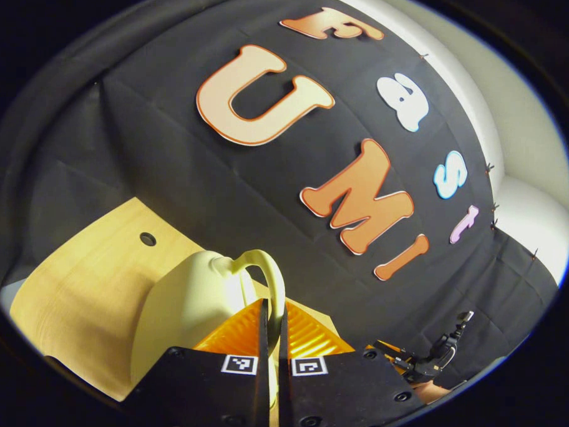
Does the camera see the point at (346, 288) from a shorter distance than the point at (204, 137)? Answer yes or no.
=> No
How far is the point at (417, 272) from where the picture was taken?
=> 83.0 cm
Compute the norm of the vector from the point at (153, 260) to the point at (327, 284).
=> 66.3 cm
